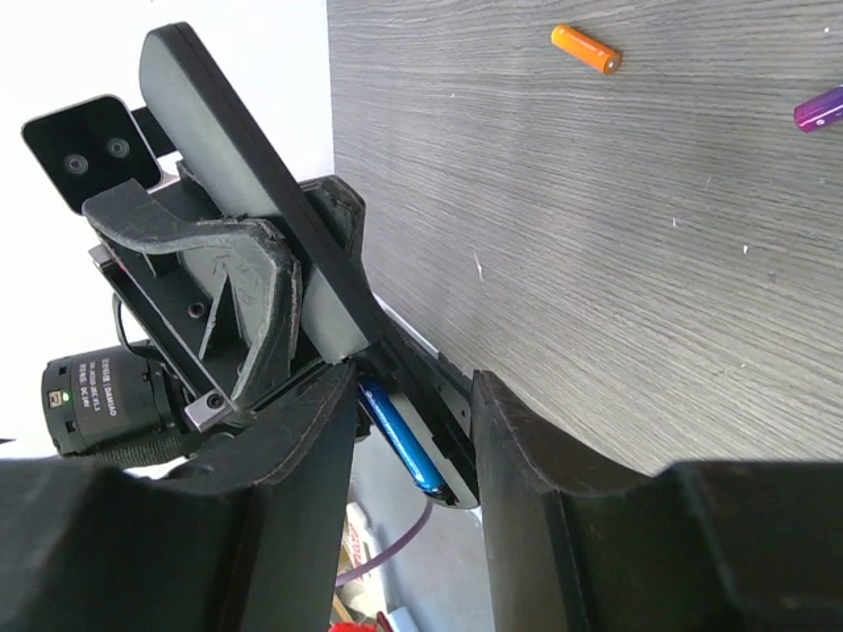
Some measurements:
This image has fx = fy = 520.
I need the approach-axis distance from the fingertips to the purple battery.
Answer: Roughly 3.1 in.
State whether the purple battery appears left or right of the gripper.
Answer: Right.
